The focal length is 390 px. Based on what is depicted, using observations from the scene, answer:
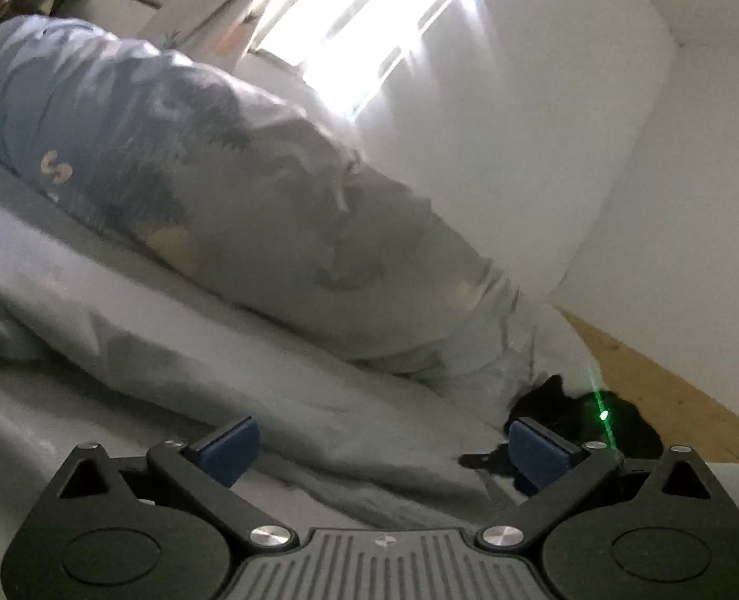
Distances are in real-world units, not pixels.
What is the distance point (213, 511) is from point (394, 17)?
4.797ft

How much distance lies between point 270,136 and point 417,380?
0.480 metres

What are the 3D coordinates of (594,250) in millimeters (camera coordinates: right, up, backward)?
(924, 218, -1430)

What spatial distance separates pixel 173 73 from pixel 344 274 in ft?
1.337

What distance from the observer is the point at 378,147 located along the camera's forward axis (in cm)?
117.7

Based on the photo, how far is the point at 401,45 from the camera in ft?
3.676

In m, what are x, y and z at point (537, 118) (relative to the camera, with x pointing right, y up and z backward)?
(0.619, 0.696, -1.272)

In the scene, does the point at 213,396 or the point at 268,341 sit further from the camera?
the point at 268,341

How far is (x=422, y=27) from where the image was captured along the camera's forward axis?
1.092 meters

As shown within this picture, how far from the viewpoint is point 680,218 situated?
111.3cm

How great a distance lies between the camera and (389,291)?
2.048 feet

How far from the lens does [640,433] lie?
718mm

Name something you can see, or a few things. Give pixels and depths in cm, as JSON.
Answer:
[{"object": "small black cloth", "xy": [585, 420], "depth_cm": 71.2}, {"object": "bulky blue-and-grey patterned duvet", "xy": [191, 153], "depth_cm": 45.1}, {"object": "white wall", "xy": [611, 126], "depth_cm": 135.3}]

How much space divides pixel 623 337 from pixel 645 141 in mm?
962

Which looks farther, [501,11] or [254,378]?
[501,11]

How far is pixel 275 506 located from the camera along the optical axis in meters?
0.219

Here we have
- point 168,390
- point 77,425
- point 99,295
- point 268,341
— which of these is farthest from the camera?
point 268,341

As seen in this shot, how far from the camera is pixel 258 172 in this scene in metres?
0.501
